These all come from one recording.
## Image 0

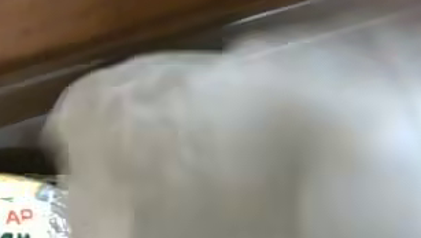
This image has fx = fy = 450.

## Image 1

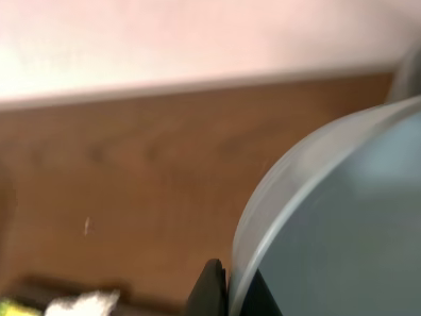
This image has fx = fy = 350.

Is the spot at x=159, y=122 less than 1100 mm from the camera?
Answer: yes
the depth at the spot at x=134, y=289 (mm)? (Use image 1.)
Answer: 410 mm
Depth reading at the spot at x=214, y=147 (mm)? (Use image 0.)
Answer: 162 mm
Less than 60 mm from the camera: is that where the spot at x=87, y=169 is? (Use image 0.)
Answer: no
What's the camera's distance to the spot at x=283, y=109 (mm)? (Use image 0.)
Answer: 171 mm
